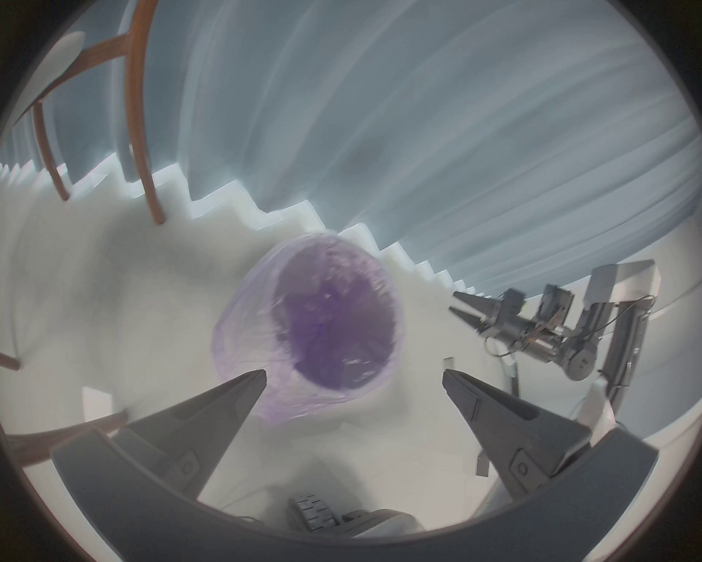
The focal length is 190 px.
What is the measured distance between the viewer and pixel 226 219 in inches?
16.51

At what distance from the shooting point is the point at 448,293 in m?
0.982

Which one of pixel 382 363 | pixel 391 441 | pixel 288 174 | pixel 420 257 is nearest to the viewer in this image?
pixel 382 363

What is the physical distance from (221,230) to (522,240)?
1049 mm

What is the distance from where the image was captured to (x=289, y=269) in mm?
236

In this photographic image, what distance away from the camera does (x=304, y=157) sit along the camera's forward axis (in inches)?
13.06

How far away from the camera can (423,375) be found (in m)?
0.654

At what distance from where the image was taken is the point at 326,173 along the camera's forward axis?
0.457 metres

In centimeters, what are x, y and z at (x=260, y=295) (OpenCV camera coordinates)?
(-10.4, 1.5, 20.5)

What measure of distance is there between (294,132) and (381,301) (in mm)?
343

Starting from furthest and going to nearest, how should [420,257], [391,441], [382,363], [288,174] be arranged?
[420,257] > [391,441] > [288,174] > [382,363]

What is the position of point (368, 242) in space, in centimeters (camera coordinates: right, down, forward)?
(6.7, -15.1, 71.0)

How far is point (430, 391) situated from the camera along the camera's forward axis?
0.648 m

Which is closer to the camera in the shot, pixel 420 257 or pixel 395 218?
pixel 395 218

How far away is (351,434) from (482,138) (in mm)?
820

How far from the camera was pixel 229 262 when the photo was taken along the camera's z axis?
0.397 metres

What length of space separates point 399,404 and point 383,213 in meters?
0.634

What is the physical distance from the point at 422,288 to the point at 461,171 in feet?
1.776

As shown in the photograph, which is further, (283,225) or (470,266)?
(470,266)

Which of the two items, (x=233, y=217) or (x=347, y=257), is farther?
(x=233, y=217)

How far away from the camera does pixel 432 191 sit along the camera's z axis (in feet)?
1.574

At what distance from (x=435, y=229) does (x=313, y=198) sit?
1.415 feet

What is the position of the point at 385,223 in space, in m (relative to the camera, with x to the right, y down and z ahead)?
(0.119, -0.196, 0.620)
